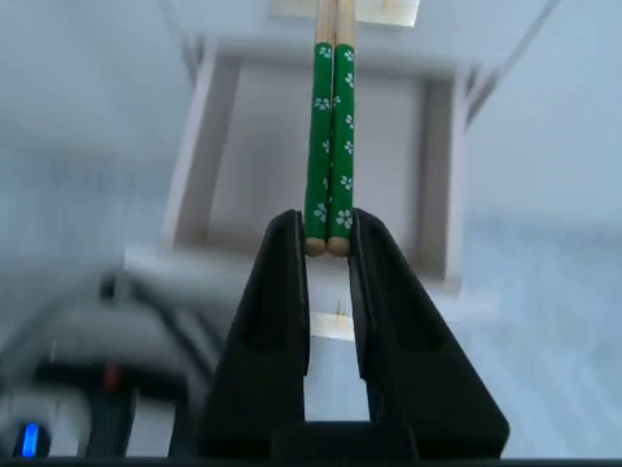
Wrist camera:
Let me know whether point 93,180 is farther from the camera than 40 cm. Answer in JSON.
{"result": true}
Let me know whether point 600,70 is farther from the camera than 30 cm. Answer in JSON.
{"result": true}
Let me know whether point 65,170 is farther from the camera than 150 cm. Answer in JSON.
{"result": false}
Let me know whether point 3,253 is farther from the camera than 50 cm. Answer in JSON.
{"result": true}
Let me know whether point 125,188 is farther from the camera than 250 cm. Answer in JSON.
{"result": false}
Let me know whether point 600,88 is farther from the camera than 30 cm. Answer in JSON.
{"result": true}
